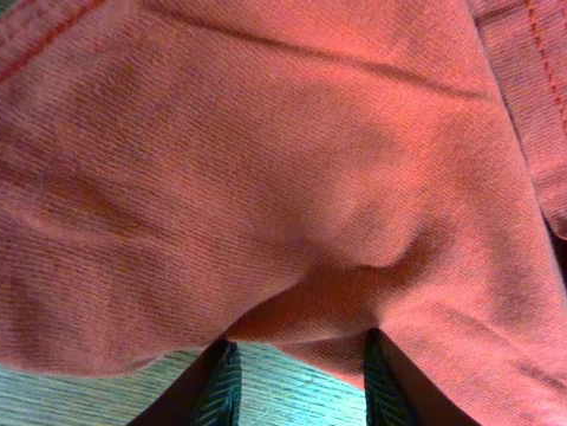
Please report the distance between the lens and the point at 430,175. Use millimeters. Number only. 96
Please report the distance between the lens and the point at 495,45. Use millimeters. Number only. 92
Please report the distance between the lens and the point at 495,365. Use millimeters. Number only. 113
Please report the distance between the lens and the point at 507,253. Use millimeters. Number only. 101
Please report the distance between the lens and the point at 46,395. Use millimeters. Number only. 95
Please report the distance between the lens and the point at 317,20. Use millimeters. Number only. 80
